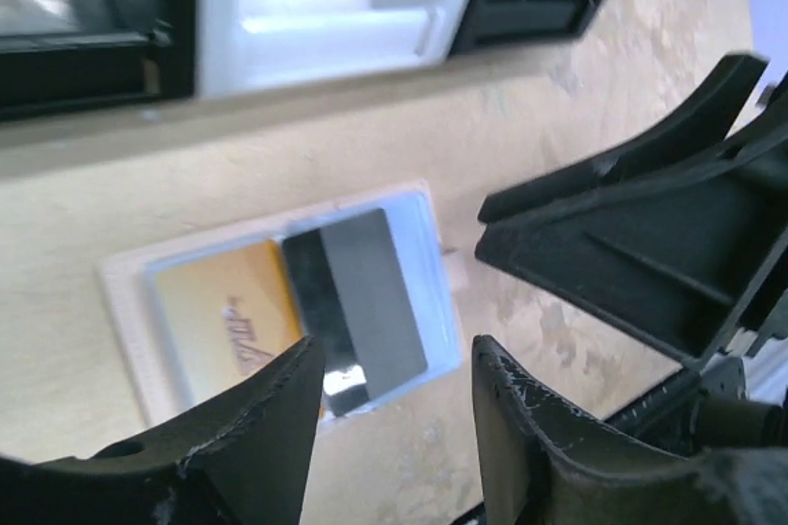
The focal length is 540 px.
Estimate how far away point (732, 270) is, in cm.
16.2
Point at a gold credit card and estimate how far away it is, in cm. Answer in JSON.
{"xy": [224, 301], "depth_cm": 22.2}
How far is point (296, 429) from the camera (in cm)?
11.1
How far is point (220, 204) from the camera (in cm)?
22.2
